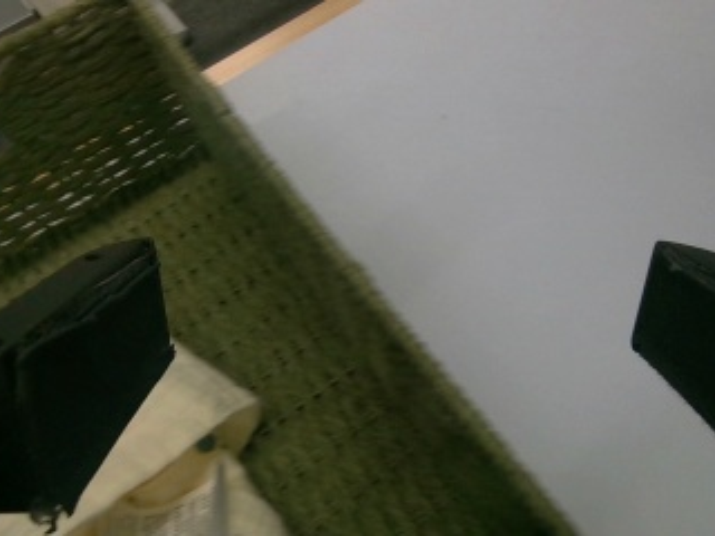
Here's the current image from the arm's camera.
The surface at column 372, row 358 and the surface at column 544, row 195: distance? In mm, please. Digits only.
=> 158
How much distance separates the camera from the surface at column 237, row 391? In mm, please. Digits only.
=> 221
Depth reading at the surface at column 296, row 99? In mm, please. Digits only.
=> 340
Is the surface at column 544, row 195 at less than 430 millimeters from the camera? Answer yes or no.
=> Yes
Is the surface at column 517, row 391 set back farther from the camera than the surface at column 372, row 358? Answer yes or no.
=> Yes
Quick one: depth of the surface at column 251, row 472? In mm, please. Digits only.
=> 233
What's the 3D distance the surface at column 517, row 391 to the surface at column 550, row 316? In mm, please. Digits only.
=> 46
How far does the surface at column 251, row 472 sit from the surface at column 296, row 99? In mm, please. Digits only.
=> 242
